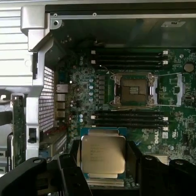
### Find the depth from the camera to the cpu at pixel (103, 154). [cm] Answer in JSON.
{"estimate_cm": 13.7}

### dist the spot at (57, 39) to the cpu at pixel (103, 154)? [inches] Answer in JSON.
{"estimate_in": 7.2}

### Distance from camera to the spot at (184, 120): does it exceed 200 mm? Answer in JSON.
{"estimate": true}

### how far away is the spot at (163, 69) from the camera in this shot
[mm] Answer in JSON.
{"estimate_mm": 351}

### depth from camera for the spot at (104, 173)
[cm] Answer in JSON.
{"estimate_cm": 13.7}

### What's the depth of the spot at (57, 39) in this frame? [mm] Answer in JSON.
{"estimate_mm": 241}

